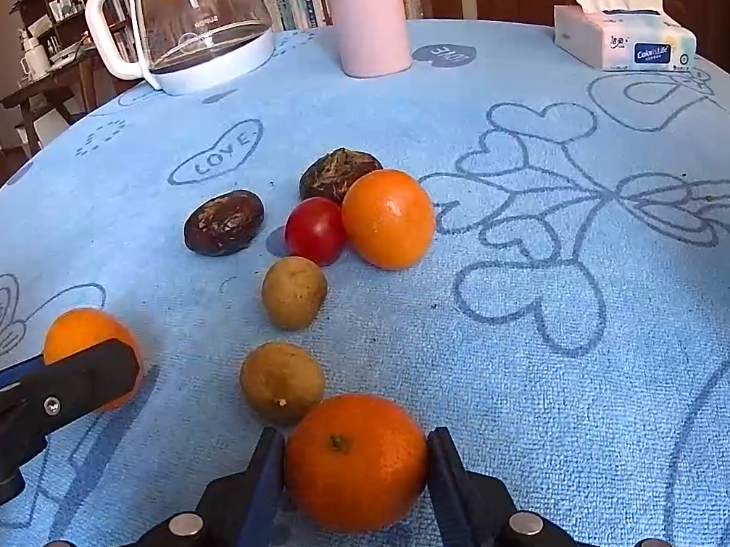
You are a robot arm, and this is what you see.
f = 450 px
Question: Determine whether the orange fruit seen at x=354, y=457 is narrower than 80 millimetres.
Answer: yes

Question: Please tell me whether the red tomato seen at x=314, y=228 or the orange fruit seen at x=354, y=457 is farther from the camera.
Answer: the red tomato

